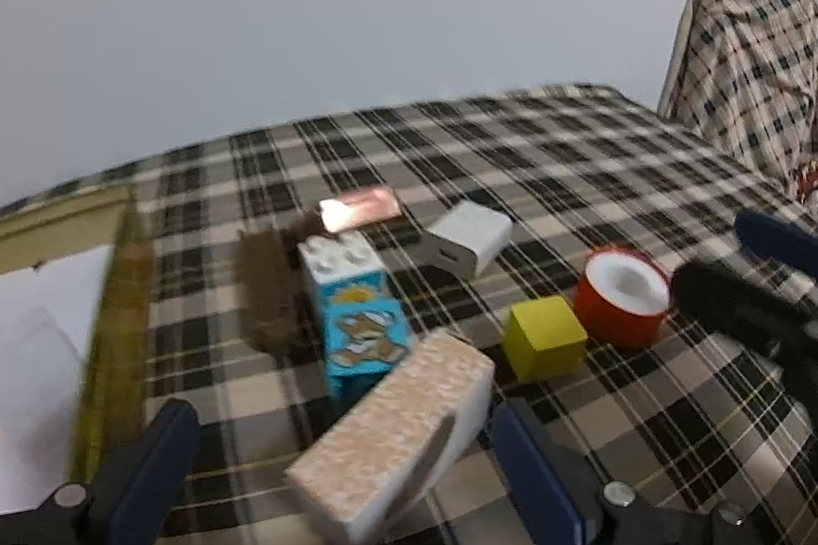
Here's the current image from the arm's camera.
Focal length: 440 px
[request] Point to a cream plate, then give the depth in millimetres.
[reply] not in frame
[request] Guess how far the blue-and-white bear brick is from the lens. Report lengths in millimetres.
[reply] 174 mm
